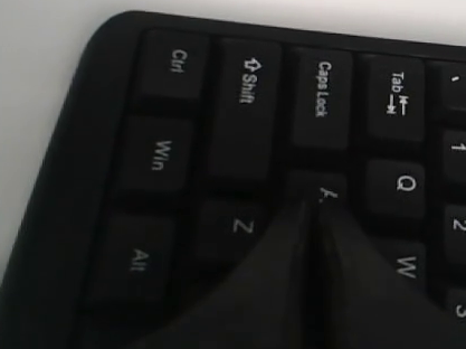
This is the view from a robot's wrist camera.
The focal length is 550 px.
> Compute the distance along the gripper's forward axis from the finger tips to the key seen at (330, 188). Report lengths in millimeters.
16 millimeters
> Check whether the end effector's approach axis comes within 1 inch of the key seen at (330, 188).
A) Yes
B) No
A
